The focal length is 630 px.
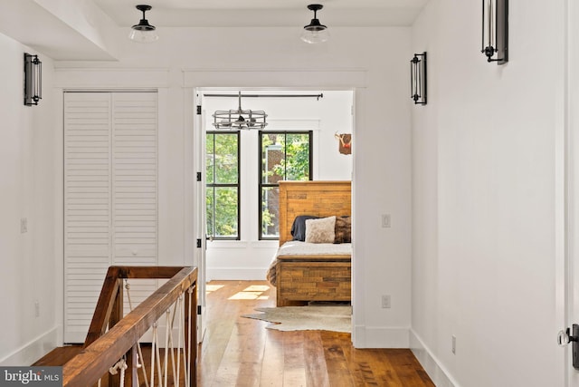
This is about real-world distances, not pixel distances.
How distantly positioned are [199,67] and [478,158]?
2.71 meters

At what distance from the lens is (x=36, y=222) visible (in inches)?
194

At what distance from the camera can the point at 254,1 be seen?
14.4ft

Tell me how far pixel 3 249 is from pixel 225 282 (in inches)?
187

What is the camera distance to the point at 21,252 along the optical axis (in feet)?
15.2

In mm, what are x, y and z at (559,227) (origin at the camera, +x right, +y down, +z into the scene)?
(960, 119, 2236)

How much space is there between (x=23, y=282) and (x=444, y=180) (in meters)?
3.12

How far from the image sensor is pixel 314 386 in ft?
13.7

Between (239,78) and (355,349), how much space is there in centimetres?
243

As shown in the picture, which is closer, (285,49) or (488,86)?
(488,86)

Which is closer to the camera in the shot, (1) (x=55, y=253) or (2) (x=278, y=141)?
(1) (x=55, y=253)

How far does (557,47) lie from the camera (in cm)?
226

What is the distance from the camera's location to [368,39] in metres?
5.21

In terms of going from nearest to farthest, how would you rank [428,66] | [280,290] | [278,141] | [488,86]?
[488,86]
[428,66]
[280,290]
[278,141]

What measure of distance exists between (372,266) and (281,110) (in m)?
4.34

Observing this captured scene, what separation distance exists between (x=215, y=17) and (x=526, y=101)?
2.93 metres

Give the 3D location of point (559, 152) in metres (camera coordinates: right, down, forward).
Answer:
(0.96, -0.15, 2.24)

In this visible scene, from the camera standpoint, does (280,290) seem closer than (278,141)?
Yes

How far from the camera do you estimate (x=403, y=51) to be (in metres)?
5.22

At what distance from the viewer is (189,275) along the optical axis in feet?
11.3

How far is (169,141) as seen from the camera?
5.21 meters

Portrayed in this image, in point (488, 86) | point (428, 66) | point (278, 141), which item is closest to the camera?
point (488, 86)

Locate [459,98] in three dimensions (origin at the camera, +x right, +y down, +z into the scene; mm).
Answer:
(997, -558, 3695)
